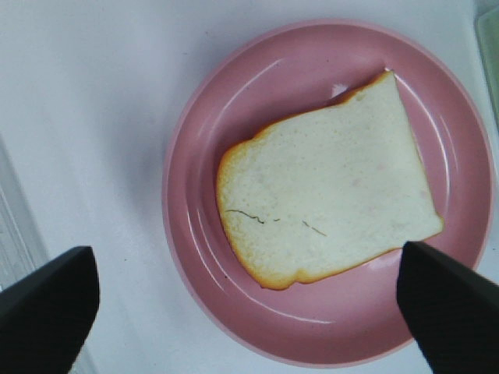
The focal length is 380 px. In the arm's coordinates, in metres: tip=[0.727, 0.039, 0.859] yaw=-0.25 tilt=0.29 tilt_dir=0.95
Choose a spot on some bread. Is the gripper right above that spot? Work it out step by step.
Bread: at (324, 192)
Where the gripper would land: (223, 204)
Error right in the image ≈ 0.062 m
Error up in the image ≈ 0.008 m
Image right, in the arm's axes = (cos(yaw), sin(yaw)) = (cos(-0.25), sin(-0.25)) = (0.969, -0.247)
Image up, in the arm's axes = (-sin(yaw), cos(yaw)) = (0.247, 0.969)
Move = error right * image right + error up * image up = 0.062 * (0.969, -0.247) + 0.008 * (0.247, 0.969) = (0.062, -0.008) m
Goal = tip + move = (0.727, 0.039) + (0.062, -0.008) = (0.789, 0.031) m
Length of the move = sqrt(0.062^2 + (-0.008)^2) = 0.063 m
Lined up (within 0.02 m)? 0.063 >= 0.02, so no
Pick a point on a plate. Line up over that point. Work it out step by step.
Plate: at (341, 319)
Where the gripper would land: (223, 204)
Error right in the image ≈ 0.083 m
Error up in the image ≈ -0.084 m
Image right, in the arm's axes = (cos(yaw), sin(yaw)) = (cos(-0.25), sin(-0.25)) = (0.969, -0.247)
Image up, in the arm's axes = (-sin(yaw), cos(yaw)) = (0.247, 0.969)
Move = error right * image right + error up * image up = 0.083 * (0.969, -0.247) + (-0.084) * (0.247, 0.969) = (0.060, -0.102) m
Goal = tip + move = (0.727, 0.039) + (0.060, -0.102) = (0.787, -0.063) m
Length of the move = sqrt(0.060^2 + (-0.102)^2) = 0.118 m
Lined up to begin with (within 0.02 m)? 0.118 >= 0.02, so no
